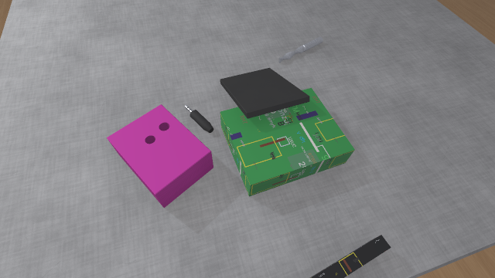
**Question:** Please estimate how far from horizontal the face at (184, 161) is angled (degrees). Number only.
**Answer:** 0

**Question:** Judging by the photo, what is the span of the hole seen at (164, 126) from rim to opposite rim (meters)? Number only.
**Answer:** 0.01

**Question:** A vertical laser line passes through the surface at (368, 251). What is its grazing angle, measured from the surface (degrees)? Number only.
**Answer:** 90

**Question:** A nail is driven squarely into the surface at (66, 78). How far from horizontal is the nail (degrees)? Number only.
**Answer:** 90

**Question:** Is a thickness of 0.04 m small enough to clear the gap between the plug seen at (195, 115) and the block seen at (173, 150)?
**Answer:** No

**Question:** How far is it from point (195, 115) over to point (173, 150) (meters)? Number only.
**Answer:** 0.06

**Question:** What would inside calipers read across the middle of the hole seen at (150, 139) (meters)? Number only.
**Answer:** 0.01

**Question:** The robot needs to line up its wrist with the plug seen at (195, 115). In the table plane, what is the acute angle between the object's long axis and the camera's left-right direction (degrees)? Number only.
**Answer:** 47

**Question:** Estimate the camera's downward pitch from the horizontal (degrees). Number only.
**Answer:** 56

